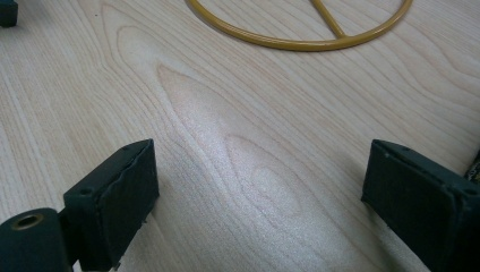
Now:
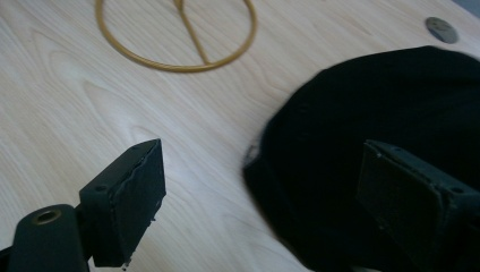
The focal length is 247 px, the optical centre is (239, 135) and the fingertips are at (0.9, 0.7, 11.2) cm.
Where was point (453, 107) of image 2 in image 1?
out of view
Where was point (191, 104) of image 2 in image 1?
[324, 101]
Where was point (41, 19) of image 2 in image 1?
out of view
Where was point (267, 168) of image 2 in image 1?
out of view
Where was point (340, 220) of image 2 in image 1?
out of view
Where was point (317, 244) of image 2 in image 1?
out of view
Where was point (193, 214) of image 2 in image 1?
out of view
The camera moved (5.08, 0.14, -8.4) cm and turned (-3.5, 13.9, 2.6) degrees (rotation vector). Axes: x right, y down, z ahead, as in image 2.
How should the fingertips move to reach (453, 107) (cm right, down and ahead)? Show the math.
Same point in image 1: out of view, so can't triangulate
Estimated depth ~ 16.2 cm
Right of the camera ~ 14.2 cm
Down from the camera ~ -1.9 cm
From the fingertips = (right, down, depth) - fingertips = (14.2, -1.9, 16.2) - (0.9, 0.7, 11.2) = (13.3, -2.6, 5.0) cm
Between the fingers? no
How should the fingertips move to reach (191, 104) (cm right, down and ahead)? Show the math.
Same point in image 1: (324, 101)
Lens distortion: small
Without the rotation = (324, 101) rotated by (3.5, -13.9, -2.6) degrees = (260, 85)
Disparity in x = 260 - 191 = 69 px
Pixels from centre = 260 - 239 = 21 px
Depth = (focal length * move right - pixels from centre * move ahead) / disparity = (247 * 5.08 - 21 * (-8.4)) / 69 = (1254.76 - (-176.4)) / 69 = 1431.16 / 69 = 20.7 cm
Right of the camera = (x - centre x) * depth / focal length = (191 - 239) * 20.7 / 247 = -4.0 cm
Down from the camera = (y - centre y) * depth / focal length = (104 - 135) * 20.7 / 247 = -2.6 cm
From the fingertips = (right, down, depth) - fingertips = (-4.0, -2.6, 20.7) - (0.9, 0.7, 11.2) = (-4.9, -3.3, 9.5) cm
Between the fingers? no
